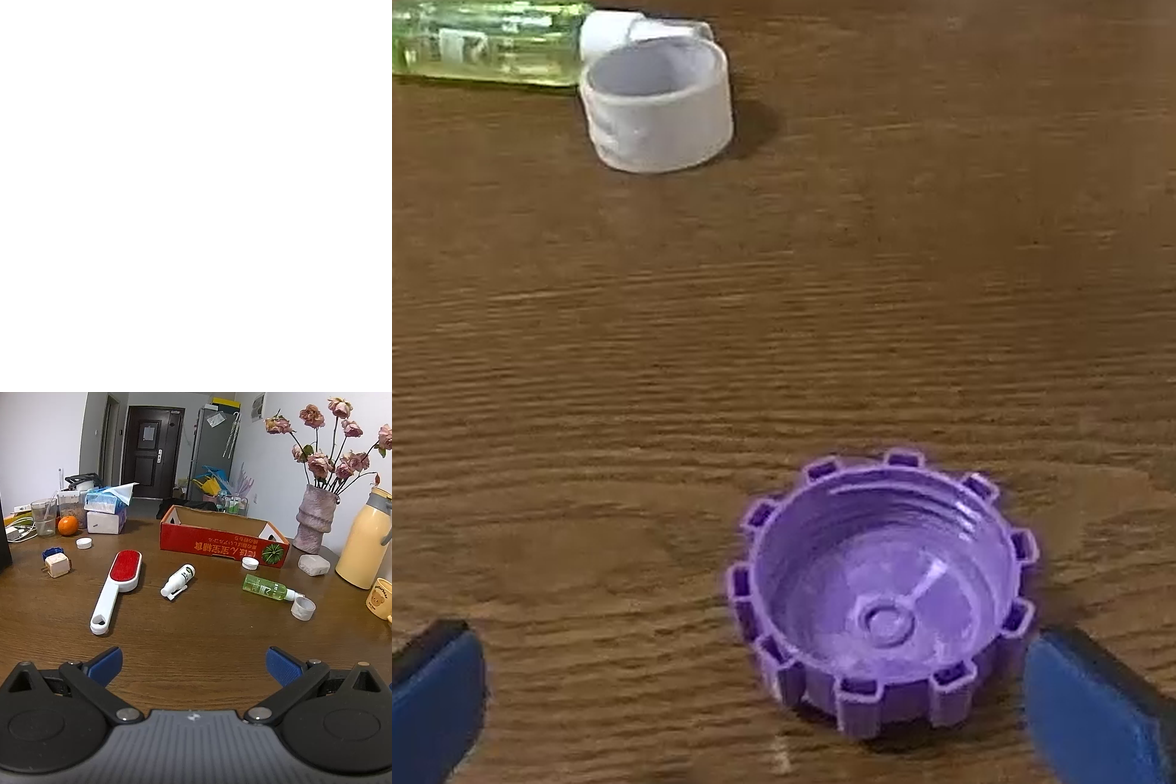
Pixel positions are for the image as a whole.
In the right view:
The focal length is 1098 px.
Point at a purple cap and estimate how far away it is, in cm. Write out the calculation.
Location: (884, 593)
Edge pixels: (732, 611), (1034, 580)
Apparent size = √((1034 − 732)² + (611 − 580)²) = 304 px
Real size ≈ 5.4 cm
Distance from the camera = focal length × real size ÷ apparent size = 1098 × 5.4 ÷ 304 = 19.5 cm
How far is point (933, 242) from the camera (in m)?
0.298
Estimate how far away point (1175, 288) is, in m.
0.277
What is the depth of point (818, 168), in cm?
32.8
